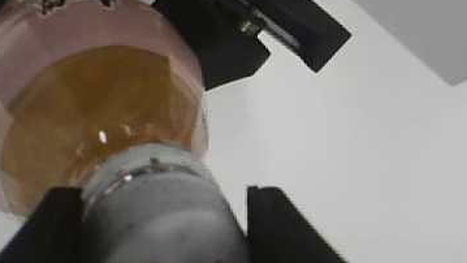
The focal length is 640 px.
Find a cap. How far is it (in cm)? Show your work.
Pixel: (165, 255)
Edges: (85, 247), (243, 241)
Span in pixels = √((243 - 85)² + (247 - 241)²) = 158 px
Real span ≈ 2.8 cm
Distance from the camera = focal length × real span / span in pixels = 640 × 2.8 / 158 = 11.3 cm
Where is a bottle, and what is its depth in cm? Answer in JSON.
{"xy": [80, 83], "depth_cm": 13.6}
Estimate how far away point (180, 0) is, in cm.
20.7
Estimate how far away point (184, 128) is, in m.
0.144
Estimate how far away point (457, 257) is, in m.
0.528
